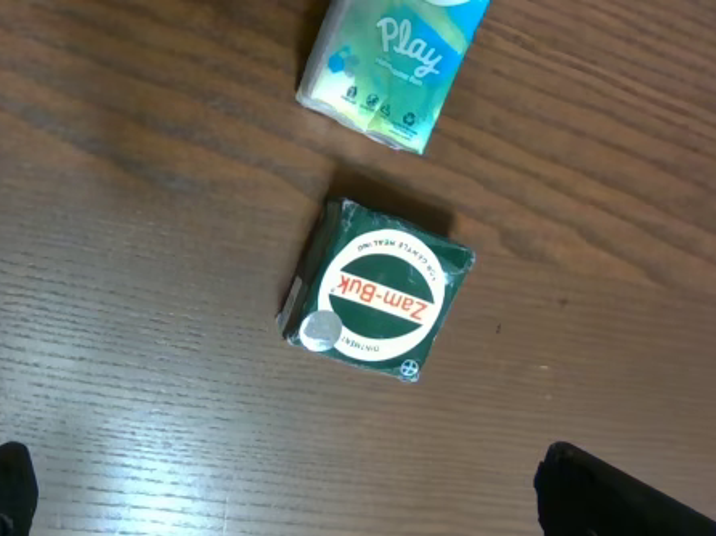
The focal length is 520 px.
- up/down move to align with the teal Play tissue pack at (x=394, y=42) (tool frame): up: 2.8 inches
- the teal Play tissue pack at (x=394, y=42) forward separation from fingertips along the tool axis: 5.1 inches
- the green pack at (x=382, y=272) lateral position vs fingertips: right: 1.6 inches
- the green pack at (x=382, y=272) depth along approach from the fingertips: 4.6 inches
